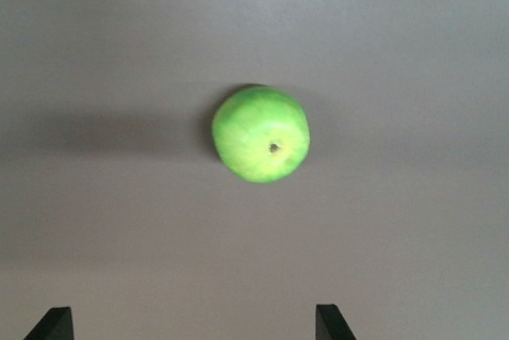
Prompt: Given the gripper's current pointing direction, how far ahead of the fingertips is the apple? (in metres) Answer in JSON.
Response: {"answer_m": 0.159}

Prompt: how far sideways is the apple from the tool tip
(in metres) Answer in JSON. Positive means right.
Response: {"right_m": 0.041}

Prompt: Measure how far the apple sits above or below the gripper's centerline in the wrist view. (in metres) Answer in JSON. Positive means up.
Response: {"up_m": 0.068}

